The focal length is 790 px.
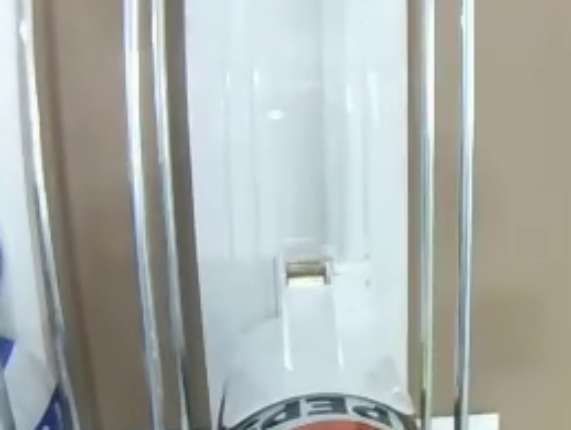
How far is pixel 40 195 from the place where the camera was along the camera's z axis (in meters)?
0.243

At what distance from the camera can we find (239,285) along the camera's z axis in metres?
0.245

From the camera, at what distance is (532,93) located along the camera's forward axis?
245 mm

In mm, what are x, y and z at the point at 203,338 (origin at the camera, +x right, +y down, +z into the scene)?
(-26, 38, 248)

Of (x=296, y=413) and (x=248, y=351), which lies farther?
(x=248, y=351)

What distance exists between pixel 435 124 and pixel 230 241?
0.073 meters

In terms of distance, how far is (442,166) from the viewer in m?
0.248

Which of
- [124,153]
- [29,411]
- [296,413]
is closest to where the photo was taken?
[296,413]

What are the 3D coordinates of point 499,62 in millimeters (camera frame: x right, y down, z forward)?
(66, -50, 243)

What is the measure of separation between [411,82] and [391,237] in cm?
4.8

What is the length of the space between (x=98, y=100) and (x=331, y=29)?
0.073 m

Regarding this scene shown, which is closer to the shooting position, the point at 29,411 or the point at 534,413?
the point at 29,411

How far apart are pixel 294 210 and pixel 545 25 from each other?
9.9 cm

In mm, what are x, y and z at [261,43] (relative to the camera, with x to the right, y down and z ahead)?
(-8, -51, 235)

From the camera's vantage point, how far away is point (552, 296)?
25.6 centimetres

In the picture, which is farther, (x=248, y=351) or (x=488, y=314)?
(x=488, y=314)

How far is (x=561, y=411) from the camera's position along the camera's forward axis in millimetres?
264

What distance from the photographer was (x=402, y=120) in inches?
9.40

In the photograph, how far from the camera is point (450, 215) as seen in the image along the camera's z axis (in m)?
0.251

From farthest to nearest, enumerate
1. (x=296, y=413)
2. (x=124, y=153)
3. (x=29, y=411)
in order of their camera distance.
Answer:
(x=124, y=153), (x=29, y=411), (x=296, y=413)

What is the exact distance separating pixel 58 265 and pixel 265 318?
0.069m

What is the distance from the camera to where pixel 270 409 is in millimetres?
180

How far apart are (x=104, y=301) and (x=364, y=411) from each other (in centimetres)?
11.1
